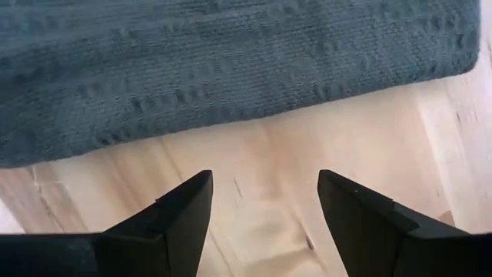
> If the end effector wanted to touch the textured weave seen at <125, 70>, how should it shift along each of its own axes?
6.4 centimeters to the left, 4.6 centimeters up and 1.8 centimeters forward
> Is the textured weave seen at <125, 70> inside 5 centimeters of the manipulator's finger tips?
no
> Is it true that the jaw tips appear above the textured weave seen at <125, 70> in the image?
no
